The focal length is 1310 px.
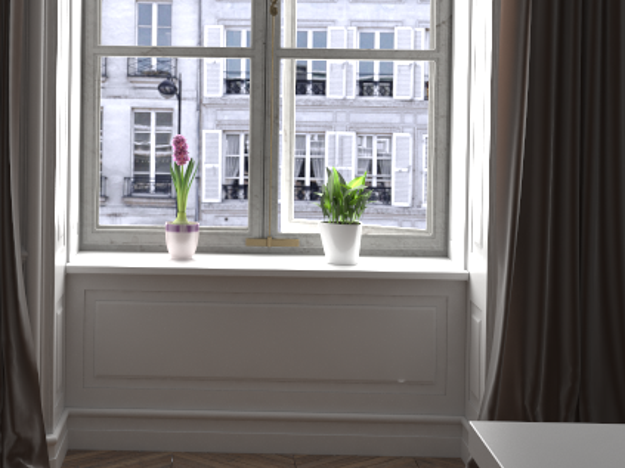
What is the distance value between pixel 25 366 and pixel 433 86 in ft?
6.58

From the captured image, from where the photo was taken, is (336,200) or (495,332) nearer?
(495,332)

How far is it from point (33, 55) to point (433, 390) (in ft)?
6.33

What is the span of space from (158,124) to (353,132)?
3.91ft

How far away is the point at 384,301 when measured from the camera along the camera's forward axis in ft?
16.2

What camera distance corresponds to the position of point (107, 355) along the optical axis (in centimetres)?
487

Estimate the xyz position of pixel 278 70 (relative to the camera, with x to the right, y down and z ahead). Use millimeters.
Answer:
(-132, -641, 5091)

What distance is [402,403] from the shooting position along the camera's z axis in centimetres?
497

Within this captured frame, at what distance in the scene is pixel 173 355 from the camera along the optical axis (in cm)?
489

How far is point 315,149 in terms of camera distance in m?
8.03

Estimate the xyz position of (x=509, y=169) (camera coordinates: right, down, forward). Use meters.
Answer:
(0.65, -0.22, 4.42)

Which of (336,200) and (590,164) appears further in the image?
(336,200)

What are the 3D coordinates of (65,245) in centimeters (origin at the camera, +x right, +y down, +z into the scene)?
(-91, 5, 477)

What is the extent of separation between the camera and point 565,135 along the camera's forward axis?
14.5 ft

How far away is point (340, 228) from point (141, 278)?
0.77m

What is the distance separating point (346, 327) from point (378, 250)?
17.1 inches

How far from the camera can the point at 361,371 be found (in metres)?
4.94

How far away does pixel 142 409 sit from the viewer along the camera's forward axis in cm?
489

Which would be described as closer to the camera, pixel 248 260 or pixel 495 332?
pixel 495 332

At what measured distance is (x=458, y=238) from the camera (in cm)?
503

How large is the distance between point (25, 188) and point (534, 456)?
8.17 feet
